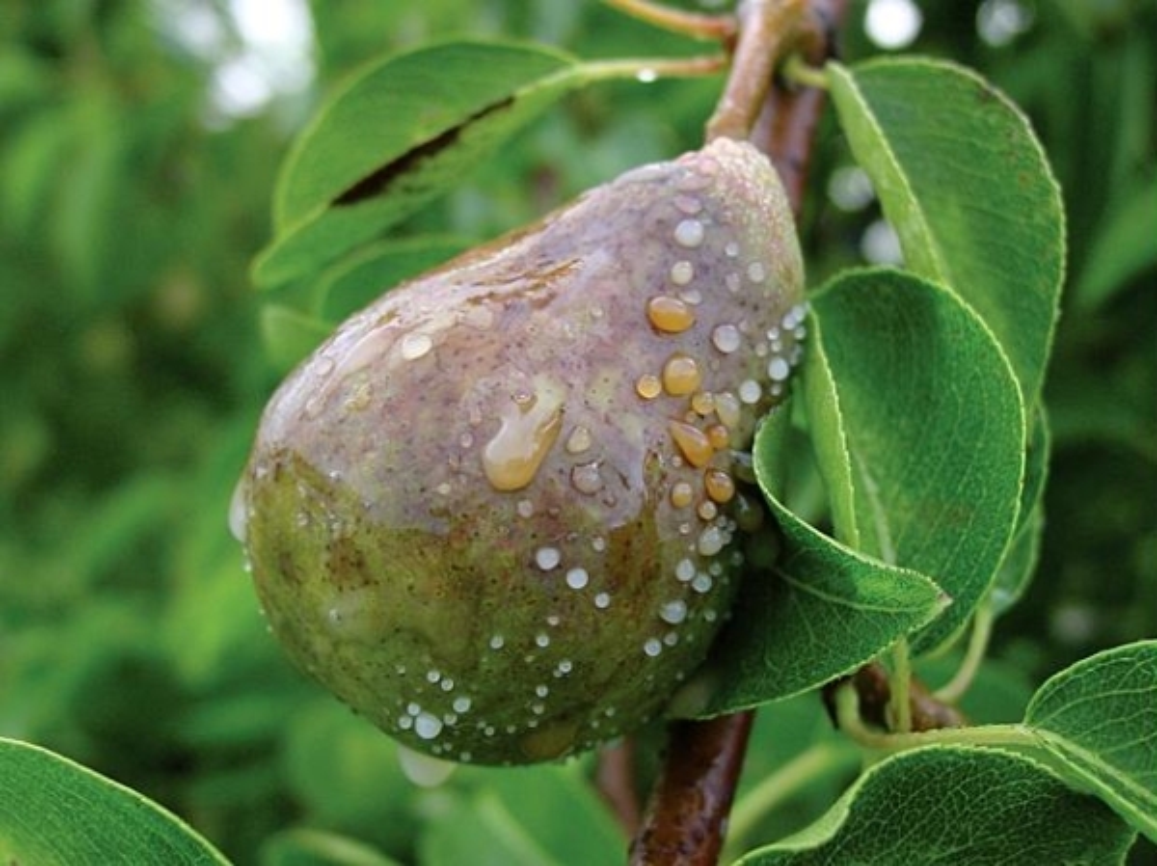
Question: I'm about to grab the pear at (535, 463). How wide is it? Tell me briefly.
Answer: The pear at (535, 463): about 4.8 cm.

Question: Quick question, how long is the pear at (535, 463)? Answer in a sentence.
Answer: It measures roughly 6.8 cm.

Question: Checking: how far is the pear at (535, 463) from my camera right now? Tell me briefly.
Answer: About 24.9 cm from the camera.

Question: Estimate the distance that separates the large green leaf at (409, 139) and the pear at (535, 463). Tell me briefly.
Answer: About 9.0 cm apart.

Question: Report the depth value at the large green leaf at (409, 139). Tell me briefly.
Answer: Maybe 32.7 cm.

